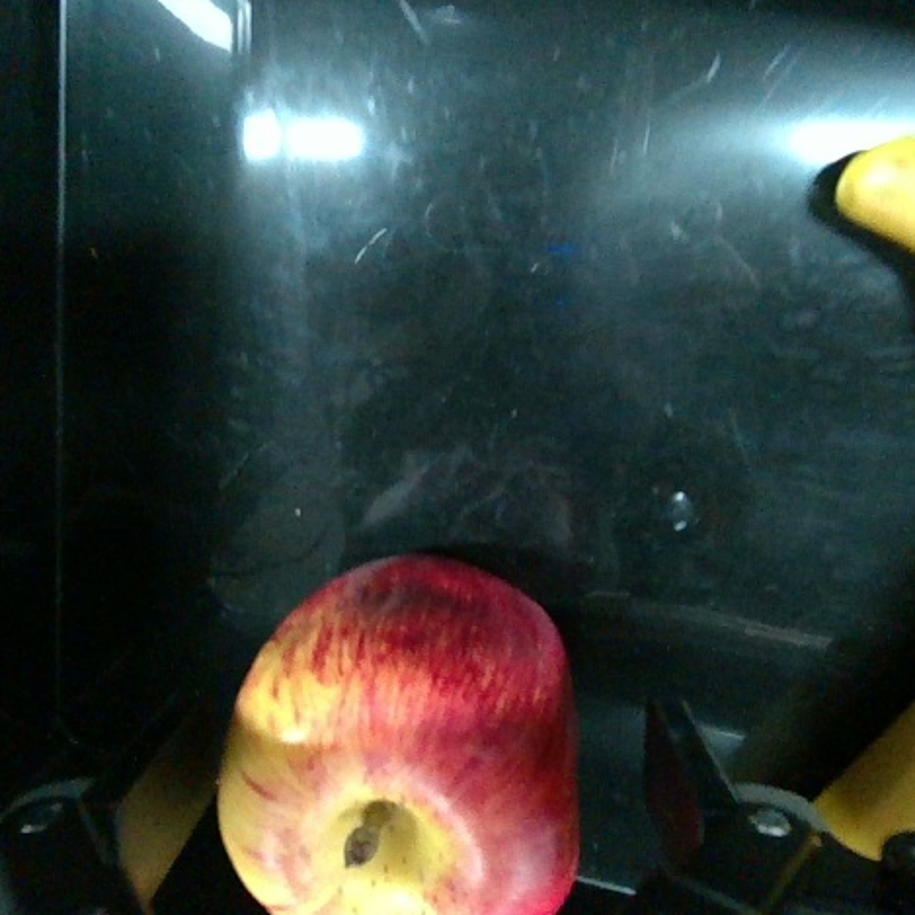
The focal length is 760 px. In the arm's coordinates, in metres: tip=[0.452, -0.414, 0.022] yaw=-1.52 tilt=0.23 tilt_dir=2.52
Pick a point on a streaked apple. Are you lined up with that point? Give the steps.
Streaked apple: pixel (398, 773)
Spot straight below the gripper: (428, 741)
Gap right in the picture ~ 0.003 m
Gap up in the picture ~ 0.021 m, ignoring height (the point only appears below the landing spot because of the viewpoint)
Picture right, in the arm's axes = (cos(yaw), sin(yaw)) = (cos(-1.52), sin(-1.52)) = (0.051, -0.999)
Picture up, in the arm's axes = (-sin(yaw), cos(yaw)) = (0.999, 0.051)
Move = gap right * picture right + gap up * picture up = 0.003 * (0.051, -0.999) + 0.021 * (0.999, 0.051) = (0.021, -0.002) m
Goal = tip + move = (0.452, -0.414) + (0.021, -0.002) = (0.473, -0.416) m
Length of the move = sqrt(0.021**2 + (-0.002)**2) = 0.021 m
Lined up (within 0.02 m)? 0.021 >= 0.02, so no
